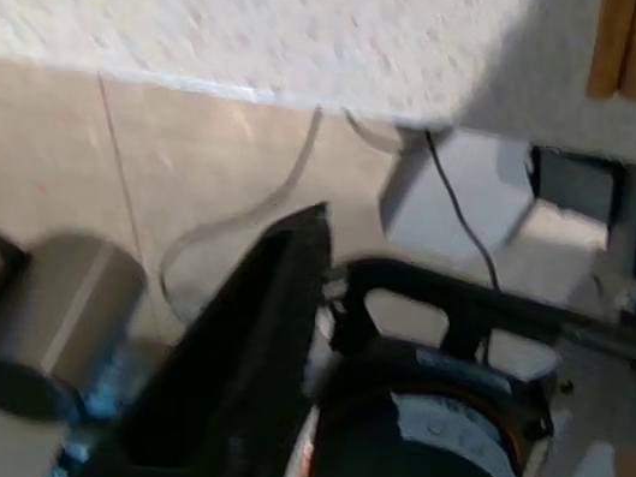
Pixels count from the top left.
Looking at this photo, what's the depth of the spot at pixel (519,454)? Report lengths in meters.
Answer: Roughly 0.309 m
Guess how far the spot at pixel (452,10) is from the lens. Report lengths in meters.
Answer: Roughly 0.210 m
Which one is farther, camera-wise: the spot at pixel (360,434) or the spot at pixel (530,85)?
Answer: The spot at pixel (360,434)
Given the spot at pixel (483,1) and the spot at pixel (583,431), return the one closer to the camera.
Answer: The spot at pixel (483,1)
